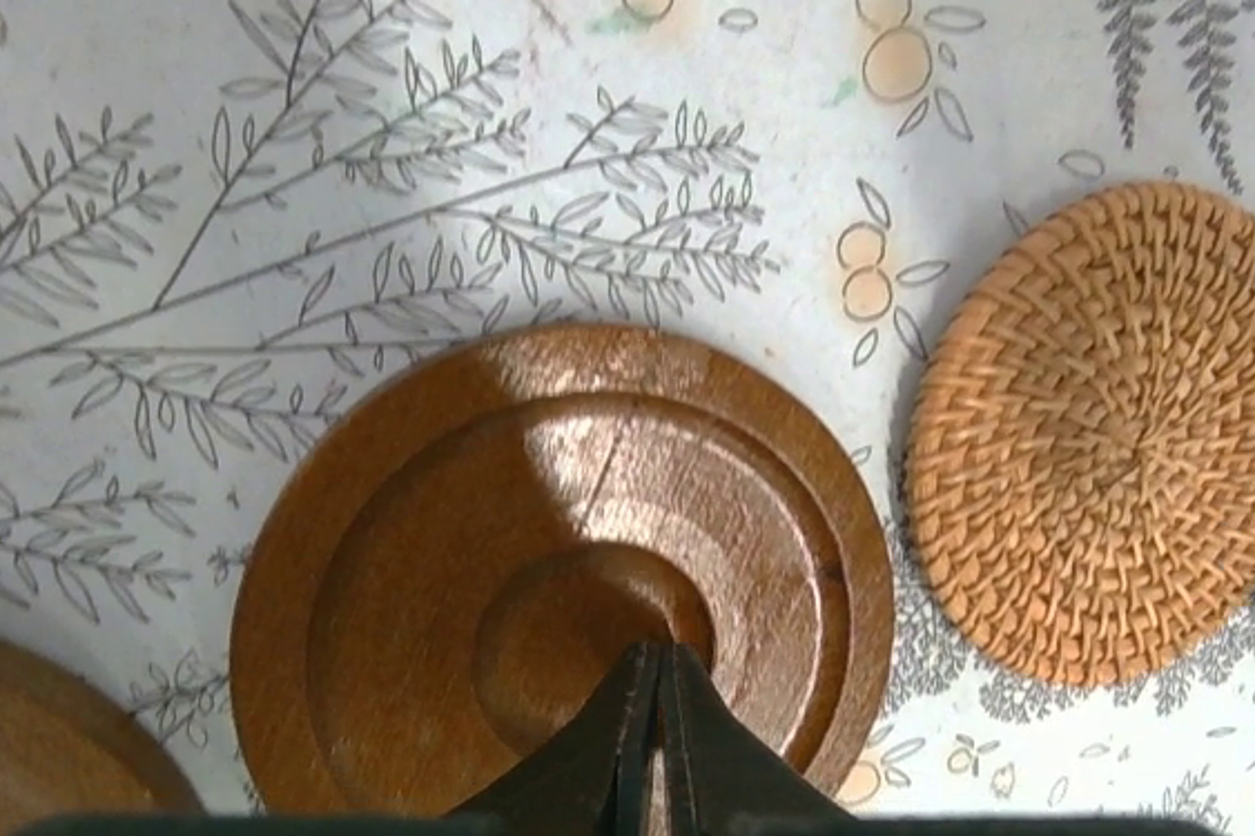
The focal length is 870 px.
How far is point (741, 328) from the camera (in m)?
0.145
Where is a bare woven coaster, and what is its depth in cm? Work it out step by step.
Location: (1124, 395)
Endpoints: (988, 651), (1244, 212)
Span in the image = √((1244 − 988)² + (651 − 212)²) = 508 px
Real span ≈ 9.6 cm
Depth = focal length × real span ÷ span in the image = 870 × 9.6 ÷ 508 = 16.4 cm
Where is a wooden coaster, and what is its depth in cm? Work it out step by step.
Location: (560, 496)
Endpoints: (243, 586), (884, 546)
Span in the image = √((884 − 243)² + (586 − 546)²) = 642 px
Real span ≈ 10.1 cm
Depth = focal length × real span ÷ span in the image = 870 × 10.1 ÷ 642 = 13.7 cm
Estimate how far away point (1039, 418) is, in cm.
15.8
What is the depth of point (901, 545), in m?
0.165
